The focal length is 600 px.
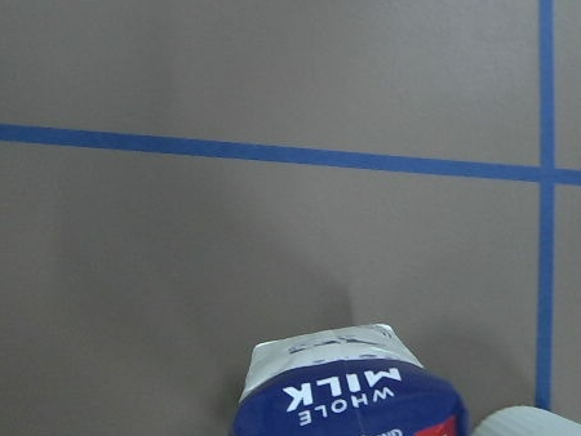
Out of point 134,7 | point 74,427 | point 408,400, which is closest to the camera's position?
point 408,400

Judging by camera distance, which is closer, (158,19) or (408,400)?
(408,400)

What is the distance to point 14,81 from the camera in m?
0.359

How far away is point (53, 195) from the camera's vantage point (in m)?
0.354

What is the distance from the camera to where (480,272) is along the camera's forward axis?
14.34 inches

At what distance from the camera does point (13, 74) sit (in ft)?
1.179

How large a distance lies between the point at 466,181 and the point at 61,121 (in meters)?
0.246

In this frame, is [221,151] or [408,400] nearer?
[408,400]

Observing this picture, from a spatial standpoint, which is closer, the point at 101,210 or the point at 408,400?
the point at 408,400

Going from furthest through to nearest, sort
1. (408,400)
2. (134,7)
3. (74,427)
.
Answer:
(134,7) > (74,427) > (408,400)

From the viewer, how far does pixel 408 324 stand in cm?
35.9

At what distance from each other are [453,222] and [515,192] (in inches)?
1.77

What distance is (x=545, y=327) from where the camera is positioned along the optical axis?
1.192ft

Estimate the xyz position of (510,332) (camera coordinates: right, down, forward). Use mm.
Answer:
(134, 70, 362)

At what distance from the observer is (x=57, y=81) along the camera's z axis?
0.360 metres

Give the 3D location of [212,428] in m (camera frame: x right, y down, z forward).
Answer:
(-0.044, 0.119, 0.348)

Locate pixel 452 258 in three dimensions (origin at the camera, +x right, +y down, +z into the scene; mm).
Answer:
(99, 25, 364)

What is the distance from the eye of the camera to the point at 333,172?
1.197ft

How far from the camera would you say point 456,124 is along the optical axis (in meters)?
0.372

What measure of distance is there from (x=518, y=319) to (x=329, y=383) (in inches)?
8.35

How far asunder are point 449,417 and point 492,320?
19.2 centimetres

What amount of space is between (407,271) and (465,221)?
0.159ft

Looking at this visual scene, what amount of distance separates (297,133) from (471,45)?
0.419 feet
